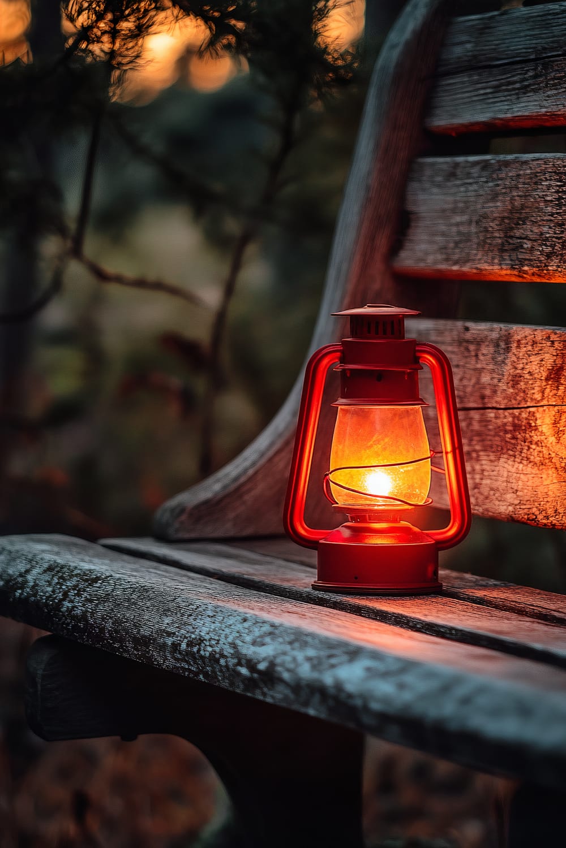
What's the camera depth reading for the lantern handle seen at (449,447)? Report lengths in centimeters. Roughly is fine. Spell it out.
One hundred twenty-eight centimetres
How far does the lantern vent cap seen at (378,310) sit from the lantern base seen at (377,561)? Report lengths in centimeters. Roughly is fine. Spell it out.
Twenty-one centimetres
Depth of the red lantern seen at (377,459) from the viewer? Report lengths in centimeters. Roughly is fine. Spell it out.
One hundred twenty-eight centimetres
What's the depth of the lantern base seen at (377,561) in this frame? Report lengths in centimeters. Roughly is fine. Spell it out.
One hundred twenty-seven centimetres
What's the camera's distance to the lantern vent cap seen at (378,310)? Report lengths in centimeters. Roughly is fine. Spell it out.
One hundred twenty-eight centimetres
